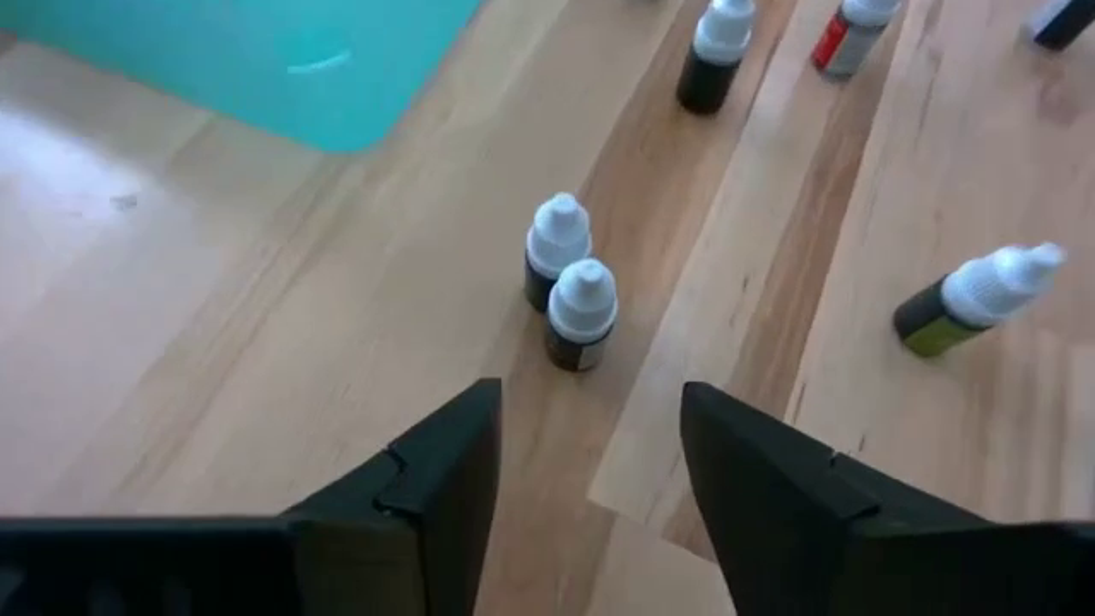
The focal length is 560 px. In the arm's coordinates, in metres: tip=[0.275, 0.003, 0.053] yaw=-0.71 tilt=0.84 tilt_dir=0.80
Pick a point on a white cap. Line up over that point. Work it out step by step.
White cap: at (998, 281)
Going straight down, the gripper lands at: (574, 473)
Offset right in the image: about 0.106 m
Offset up in the image: about 0.040 m
Image right, in the arm's axes = (cos(yaw), sin(yaw)) = (cos(-0.71), sin(-0.71)) = (0.758, -0.652)
Image up, in the arm's axes = (-sin(yaw), cos(yaw)) = (0.652, 0.758)
Move = offset right * image right + offset up * image up = 0.106 * (0.758, -0.652) + 0.040 * (0.652, 0.758) = (0.106, -0.039) m
New position = tip + move = (0.275, 0.003) + (0.106, -0.039) = (0.381, -0.036) m
Distance to move = sqrt(0.106^2 + (-0.039)^2) = 0.113 m
Lined up before the move (within 0.02 m)? 0.113 >= 0.02, so no
